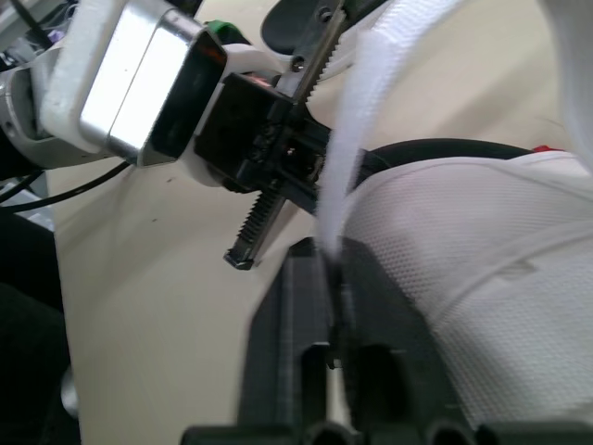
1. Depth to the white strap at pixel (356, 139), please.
7.0cm
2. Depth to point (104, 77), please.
8.7cm
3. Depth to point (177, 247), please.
21.4cm
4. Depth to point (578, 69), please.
8.7cm
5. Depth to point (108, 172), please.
28.1cm
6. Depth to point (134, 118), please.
9.0cm
